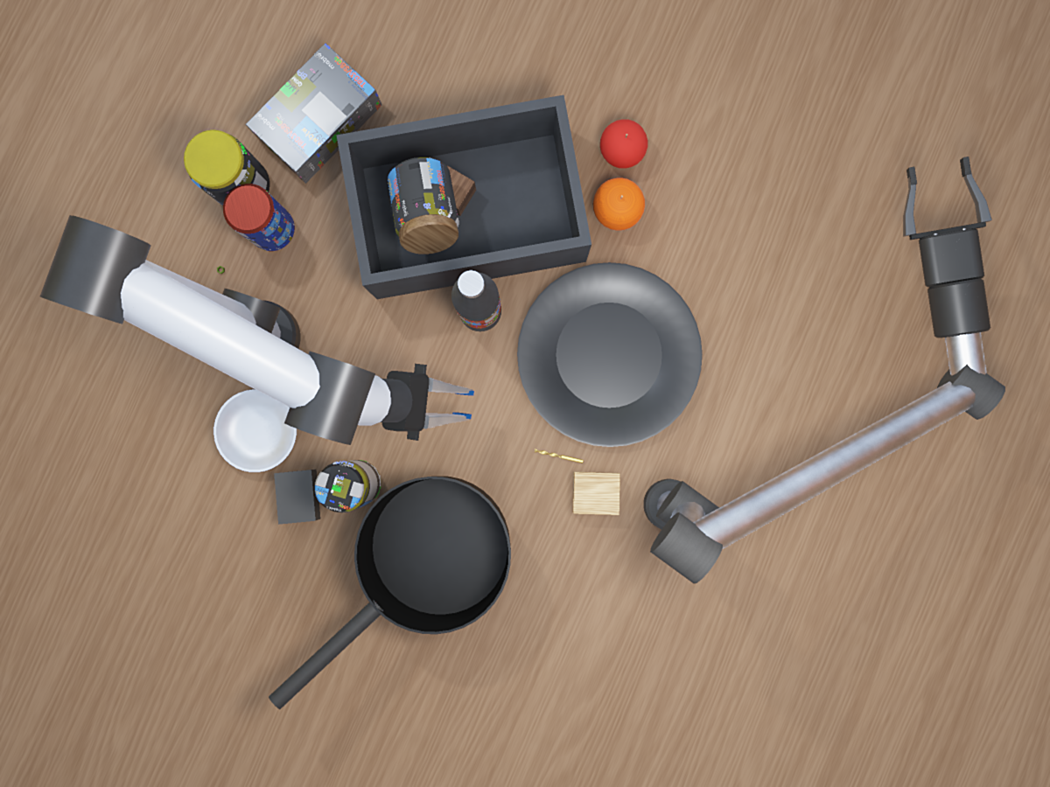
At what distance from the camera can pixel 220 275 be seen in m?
1.38

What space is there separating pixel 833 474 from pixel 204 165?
0.87m

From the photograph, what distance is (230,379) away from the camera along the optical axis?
53.81 inches

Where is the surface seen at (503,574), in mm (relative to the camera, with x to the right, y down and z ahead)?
(-29, 243, 1301)

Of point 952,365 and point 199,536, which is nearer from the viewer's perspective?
point 952,365

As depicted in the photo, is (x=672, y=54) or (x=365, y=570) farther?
(x=672, y=54)

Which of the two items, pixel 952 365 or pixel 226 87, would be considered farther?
pixel 226 87

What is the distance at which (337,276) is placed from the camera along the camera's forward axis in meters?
1.37

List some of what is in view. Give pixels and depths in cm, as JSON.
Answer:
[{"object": "bottle", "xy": [477, 301], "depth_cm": 118.3}, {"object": "can", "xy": [258, 217], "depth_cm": 125.5}]

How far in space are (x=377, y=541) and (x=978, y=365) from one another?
0.82 m

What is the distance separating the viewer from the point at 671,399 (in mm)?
1352

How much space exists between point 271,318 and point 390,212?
248 mm

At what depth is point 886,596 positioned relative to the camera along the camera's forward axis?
134.9 cm

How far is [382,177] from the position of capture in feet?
4.52

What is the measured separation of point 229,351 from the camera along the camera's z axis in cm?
95.0

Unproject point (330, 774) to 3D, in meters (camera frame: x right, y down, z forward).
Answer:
(-0.268, 0.524, 1.338)

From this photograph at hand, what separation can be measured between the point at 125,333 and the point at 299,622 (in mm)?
474

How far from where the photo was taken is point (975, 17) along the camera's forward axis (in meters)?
1.39
